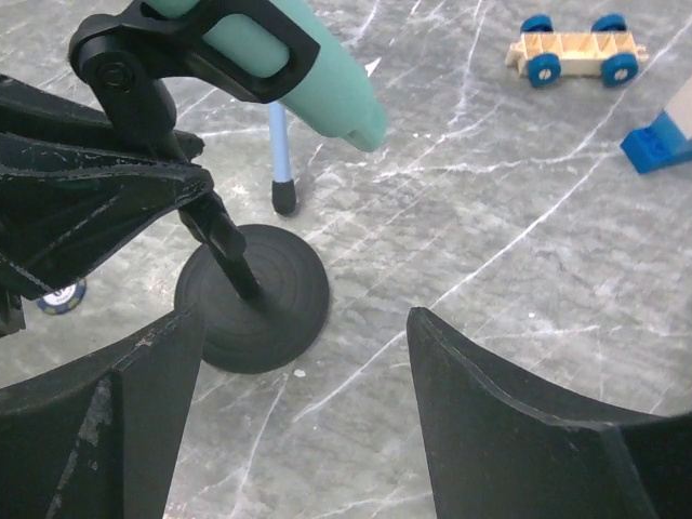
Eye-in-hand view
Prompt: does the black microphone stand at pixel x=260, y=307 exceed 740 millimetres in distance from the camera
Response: Nope.

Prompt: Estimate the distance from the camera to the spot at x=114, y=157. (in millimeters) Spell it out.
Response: One hundred sixty-seven millimetres.

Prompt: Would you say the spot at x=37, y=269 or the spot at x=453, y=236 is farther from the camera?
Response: The spot at x=453, y=236.

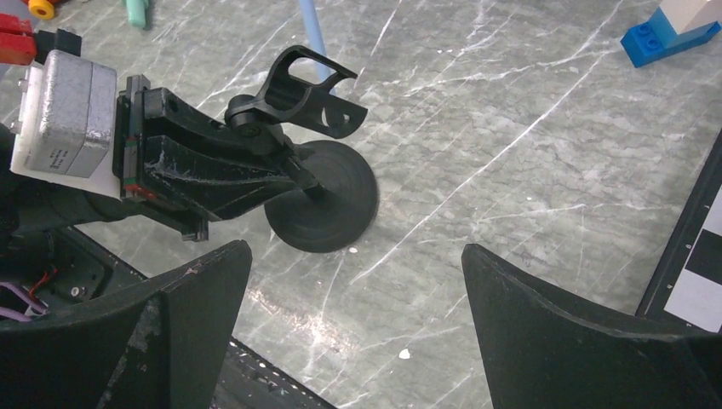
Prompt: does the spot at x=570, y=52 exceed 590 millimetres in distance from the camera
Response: Nope.

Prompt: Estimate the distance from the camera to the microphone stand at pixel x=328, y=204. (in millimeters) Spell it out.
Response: Three hundred sixty-four millimetres.

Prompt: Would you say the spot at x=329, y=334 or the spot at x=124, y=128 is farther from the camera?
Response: The spot at x=329, y=334.

